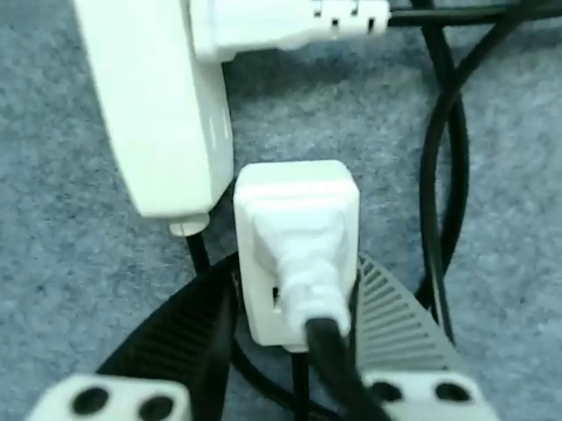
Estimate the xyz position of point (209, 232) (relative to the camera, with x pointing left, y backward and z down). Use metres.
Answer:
(0.020, -0.113, 0.006)

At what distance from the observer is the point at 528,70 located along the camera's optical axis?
0.09 meters

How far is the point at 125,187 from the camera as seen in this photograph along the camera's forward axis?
107mm

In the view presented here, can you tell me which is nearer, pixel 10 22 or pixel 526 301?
pixel 10 22

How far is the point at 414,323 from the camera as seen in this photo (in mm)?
92

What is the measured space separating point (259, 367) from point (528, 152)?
0.10 metres

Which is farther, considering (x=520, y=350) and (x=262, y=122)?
(x=520, y=350)

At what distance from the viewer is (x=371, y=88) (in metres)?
0.09

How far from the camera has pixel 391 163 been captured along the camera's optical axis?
100 mm

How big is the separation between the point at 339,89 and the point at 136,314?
0.09 m

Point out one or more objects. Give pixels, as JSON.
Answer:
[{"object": "white two-prong plug", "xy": [298, 250]}, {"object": "long white outlet block", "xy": [159, 105]}]

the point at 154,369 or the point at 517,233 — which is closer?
the point at 154,369

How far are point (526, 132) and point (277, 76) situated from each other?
0.06 meters

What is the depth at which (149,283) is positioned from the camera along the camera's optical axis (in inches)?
4.72

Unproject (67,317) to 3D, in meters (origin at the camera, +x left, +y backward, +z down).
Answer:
(0.068, -0.126, 0.034)

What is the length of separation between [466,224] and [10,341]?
147 mm

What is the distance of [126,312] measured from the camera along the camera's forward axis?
0.408ft

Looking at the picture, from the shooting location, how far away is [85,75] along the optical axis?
0.10 m
